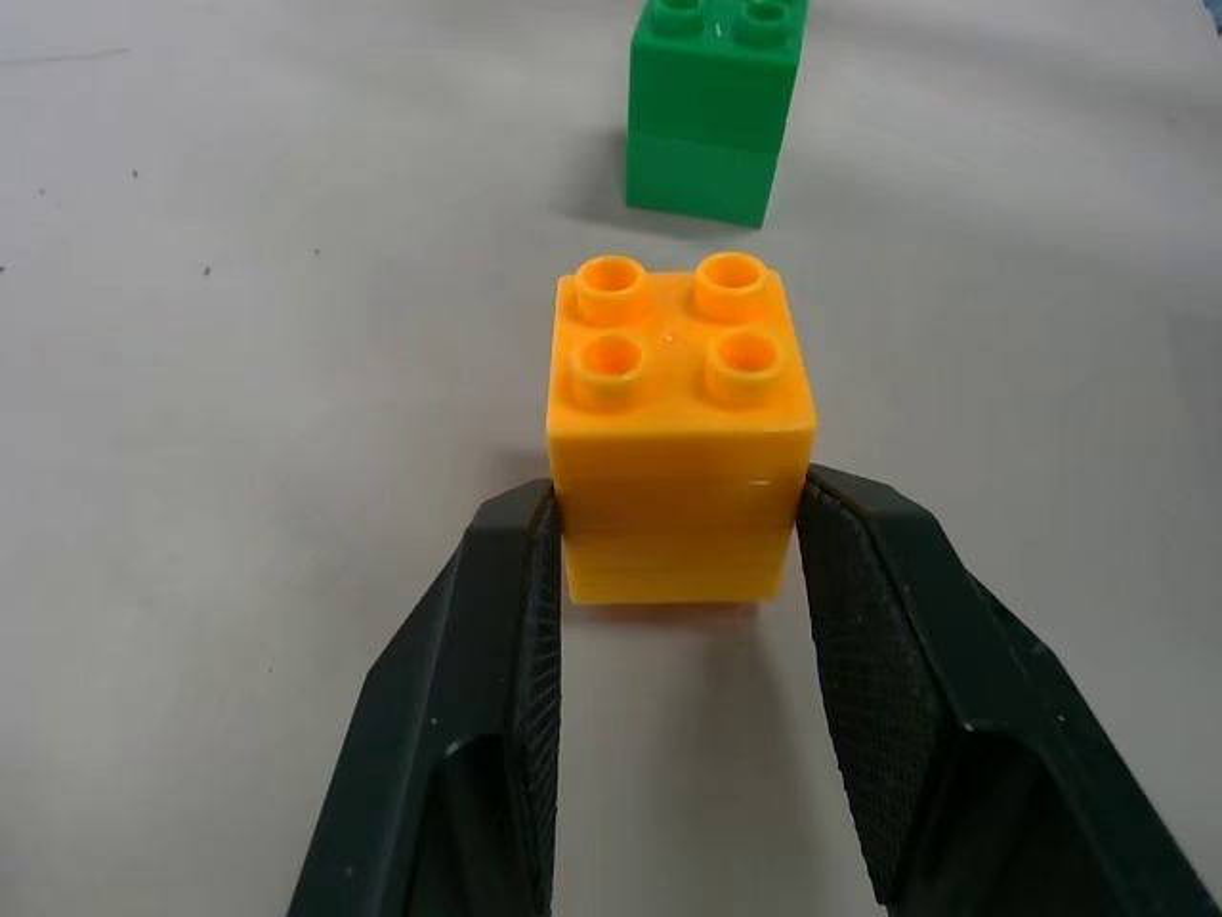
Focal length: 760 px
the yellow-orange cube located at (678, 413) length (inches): 2
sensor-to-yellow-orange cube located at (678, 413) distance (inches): 3
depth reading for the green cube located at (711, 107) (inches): 6
